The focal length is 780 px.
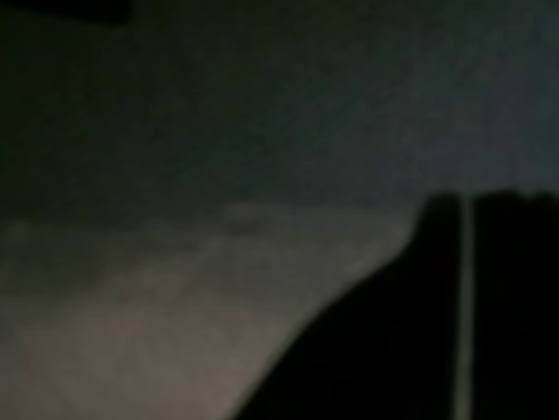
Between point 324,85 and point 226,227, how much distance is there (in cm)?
18.1

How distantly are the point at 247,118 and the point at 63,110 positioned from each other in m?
0.158

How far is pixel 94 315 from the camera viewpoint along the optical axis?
0.878m

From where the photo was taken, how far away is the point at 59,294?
870 mm

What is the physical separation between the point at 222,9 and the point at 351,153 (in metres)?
0.148

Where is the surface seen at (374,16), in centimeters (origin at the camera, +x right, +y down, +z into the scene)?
(7.4, -14.6, 61.4)

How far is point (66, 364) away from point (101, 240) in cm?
19.8

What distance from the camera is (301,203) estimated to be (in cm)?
72.7

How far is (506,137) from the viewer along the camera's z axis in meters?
0.632

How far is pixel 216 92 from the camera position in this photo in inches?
27.18

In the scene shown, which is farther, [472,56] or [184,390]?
[184,390]

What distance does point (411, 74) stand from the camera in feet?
2.063

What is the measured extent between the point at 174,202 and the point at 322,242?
0.450 ft

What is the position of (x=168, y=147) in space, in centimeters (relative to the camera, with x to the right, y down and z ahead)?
(-8.8, -5.1, 73.2)

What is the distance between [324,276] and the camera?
2.516 ft

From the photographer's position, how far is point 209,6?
2.135 feet

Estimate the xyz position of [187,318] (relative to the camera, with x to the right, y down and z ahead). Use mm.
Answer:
(-89, 113, 847)

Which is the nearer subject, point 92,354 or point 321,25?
point 321,25

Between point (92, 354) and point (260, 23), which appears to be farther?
point (92, 354)

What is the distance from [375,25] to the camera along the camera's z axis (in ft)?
2.028

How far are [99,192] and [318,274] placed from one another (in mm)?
208
